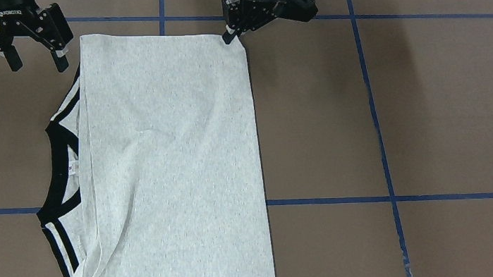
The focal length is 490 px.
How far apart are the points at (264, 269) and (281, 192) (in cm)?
14.2
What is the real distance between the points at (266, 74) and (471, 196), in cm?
43.1
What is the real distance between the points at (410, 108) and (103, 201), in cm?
60.1
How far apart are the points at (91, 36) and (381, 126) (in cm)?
58.5
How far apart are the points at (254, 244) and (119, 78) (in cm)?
39.8
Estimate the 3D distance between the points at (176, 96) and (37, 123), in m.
0.26
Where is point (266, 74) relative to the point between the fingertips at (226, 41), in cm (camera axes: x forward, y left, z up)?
-0.2, -7.8, -6.6
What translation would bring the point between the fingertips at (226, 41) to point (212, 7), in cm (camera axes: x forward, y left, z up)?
5.6, 2.6, 8.2
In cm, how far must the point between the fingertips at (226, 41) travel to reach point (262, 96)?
13.2
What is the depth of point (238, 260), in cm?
78.7
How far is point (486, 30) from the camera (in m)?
1.02
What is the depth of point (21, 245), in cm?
79.1
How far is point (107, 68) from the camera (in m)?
0.93
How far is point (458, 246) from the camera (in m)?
0.82
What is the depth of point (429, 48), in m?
1.01
